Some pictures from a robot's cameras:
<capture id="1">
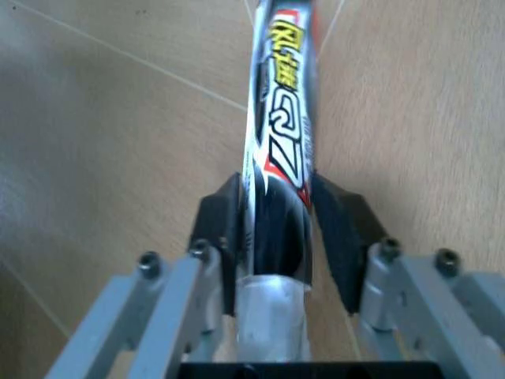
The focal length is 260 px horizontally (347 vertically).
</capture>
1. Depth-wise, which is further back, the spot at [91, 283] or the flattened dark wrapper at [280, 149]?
The spot at [91, 283]
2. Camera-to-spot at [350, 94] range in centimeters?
16.8 centimetres
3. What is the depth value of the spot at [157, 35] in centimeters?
22.8 centimetres
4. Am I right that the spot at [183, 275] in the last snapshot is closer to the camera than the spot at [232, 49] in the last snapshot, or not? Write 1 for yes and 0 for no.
1
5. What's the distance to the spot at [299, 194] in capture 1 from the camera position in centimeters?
11.7 centimetres
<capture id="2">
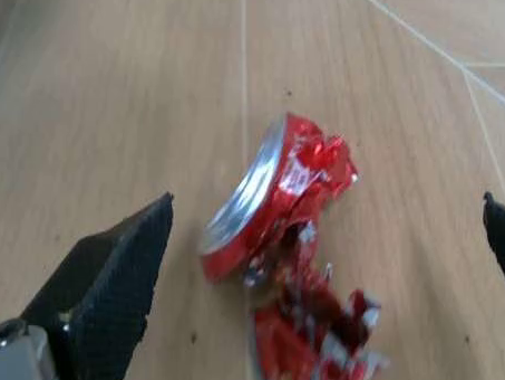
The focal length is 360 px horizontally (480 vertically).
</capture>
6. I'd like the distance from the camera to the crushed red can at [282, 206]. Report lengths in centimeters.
13.8 centimetres
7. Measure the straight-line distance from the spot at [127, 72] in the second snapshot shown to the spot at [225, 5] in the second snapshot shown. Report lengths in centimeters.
7.2 centimetres
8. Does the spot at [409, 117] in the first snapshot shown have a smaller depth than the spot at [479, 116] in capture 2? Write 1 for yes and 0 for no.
1
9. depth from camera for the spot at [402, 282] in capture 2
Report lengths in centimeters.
16.2 centimetres
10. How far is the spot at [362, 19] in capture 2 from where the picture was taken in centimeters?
23.8 centimetres
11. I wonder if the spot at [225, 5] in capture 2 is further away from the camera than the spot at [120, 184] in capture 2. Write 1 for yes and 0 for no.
1
